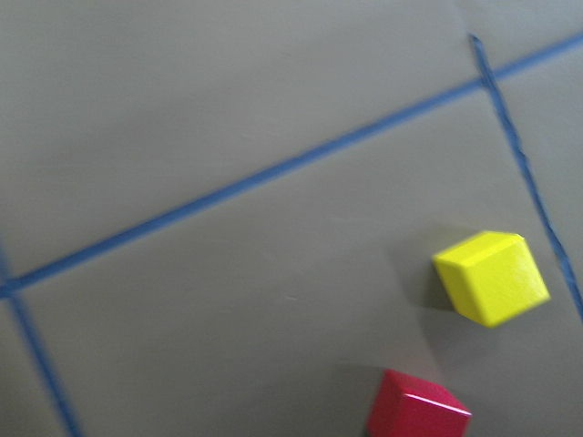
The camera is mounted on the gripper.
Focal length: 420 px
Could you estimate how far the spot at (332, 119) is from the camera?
33.1 centimetres
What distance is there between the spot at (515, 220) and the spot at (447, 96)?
11.4 centimetres
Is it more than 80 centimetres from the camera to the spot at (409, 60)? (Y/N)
N
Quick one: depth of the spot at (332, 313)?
33.3 centimetres
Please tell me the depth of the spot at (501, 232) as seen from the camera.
34.1 centimetres
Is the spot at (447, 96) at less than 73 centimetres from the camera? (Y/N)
Y
